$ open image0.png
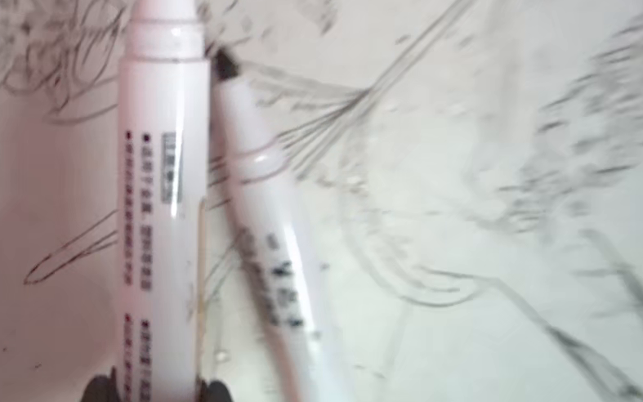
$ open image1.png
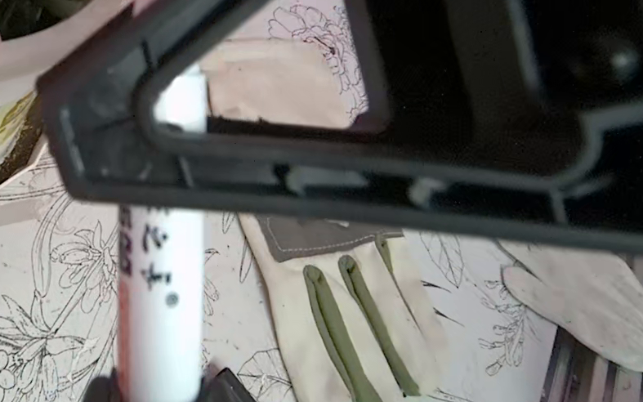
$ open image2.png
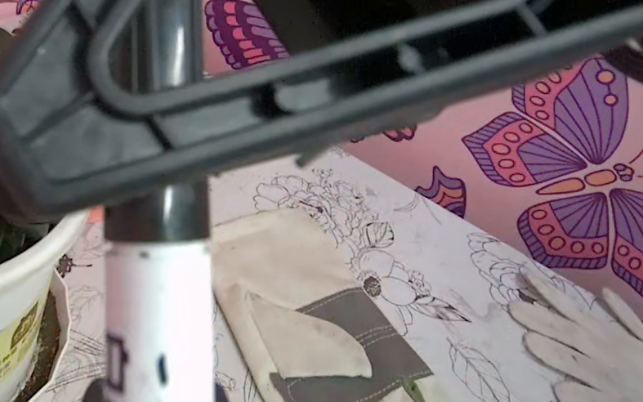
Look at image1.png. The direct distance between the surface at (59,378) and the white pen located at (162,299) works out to 21 cm.
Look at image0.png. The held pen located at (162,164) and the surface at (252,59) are 5 cm apart.
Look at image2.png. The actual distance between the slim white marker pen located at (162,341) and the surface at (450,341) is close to 46 cm.
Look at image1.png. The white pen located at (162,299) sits 8 cm from the camera.
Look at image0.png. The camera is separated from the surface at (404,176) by 14 cm.
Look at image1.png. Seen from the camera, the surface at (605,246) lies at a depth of 8 cm.
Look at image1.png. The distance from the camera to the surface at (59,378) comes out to 26 cm.
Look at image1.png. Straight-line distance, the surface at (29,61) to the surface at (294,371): 24 cm.
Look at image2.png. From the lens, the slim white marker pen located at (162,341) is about 6 cm away.
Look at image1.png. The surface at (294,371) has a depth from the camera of 34 cm.
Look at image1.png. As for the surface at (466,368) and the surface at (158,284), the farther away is the surface at (466,368).
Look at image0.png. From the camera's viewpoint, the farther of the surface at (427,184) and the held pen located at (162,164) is the surface at (427,184).
